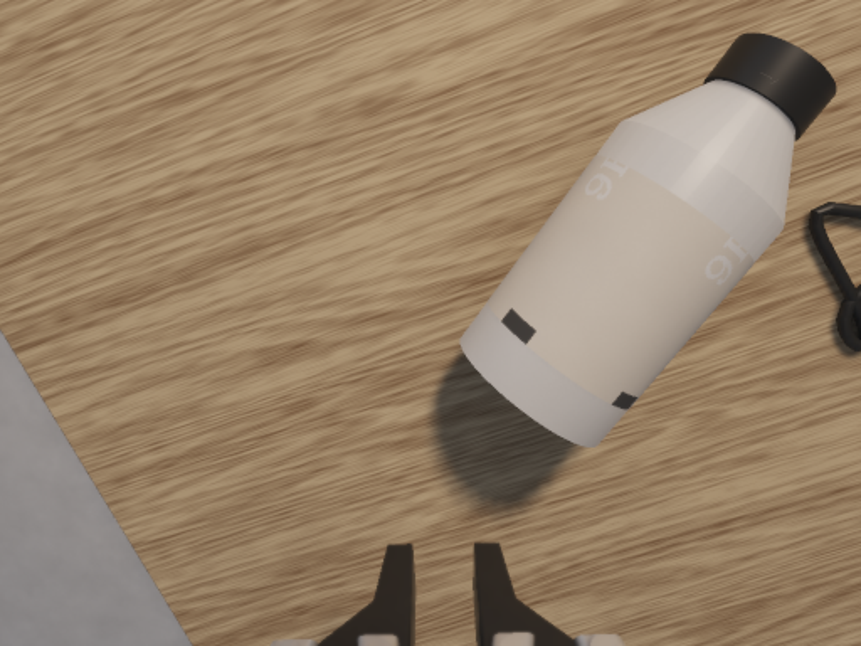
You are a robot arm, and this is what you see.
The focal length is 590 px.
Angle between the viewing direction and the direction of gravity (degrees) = 17
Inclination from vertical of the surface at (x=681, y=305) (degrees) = 71
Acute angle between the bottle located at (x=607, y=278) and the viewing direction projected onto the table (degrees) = 35
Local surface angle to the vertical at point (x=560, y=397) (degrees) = 86
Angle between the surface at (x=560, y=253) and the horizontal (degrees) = 58
